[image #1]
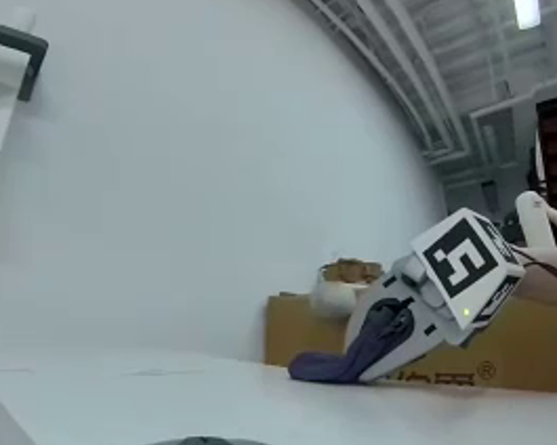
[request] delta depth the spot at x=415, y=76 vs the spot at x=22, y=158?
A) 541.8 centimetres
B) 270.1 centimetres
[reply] B
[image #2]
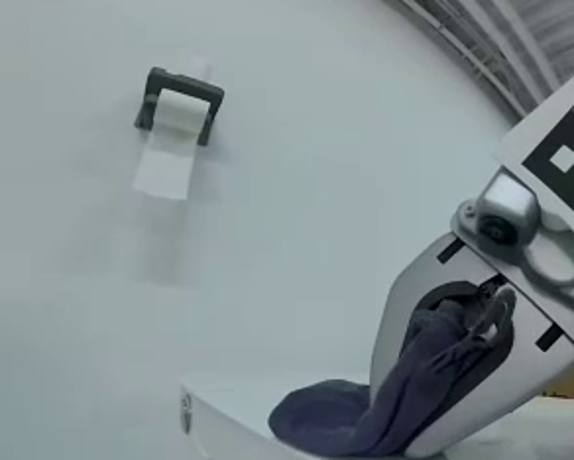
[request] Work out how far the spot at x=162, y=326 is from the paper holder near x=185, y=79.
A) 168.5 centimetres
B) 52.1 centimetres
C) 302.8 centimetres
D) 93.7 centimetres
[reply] B
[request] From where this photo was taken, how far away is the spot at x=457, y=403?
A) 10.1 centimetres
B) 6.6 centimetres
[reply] A
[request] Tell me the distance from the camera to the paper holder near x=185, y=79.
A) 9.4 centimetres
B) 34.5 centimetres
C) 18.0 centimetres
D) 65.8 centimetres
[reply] D
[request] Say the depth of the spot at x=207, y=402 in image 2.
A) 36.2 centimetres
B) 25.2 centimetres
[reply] B
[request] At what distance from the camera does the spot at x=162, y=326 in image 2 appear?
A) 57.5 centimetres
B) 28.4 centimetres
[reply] A
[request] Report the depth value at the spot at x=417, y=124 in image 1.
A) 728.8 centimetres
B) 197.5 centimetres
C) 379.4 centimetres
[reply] C
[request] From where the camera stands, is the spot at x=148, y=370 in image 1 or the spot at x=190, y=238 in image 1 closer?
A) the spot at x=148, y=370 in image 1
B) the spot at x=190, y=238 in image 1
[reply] A
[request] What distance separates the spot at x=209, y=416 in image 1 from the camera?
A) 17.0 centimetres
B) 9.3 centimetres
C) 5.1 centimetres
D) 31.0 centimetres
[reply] A
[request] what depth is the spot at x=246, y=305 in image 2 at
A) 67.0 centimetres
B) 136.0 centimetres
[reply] A
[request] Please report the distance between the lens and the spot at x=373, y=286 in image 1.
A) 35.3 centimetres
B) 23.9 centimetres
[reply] A
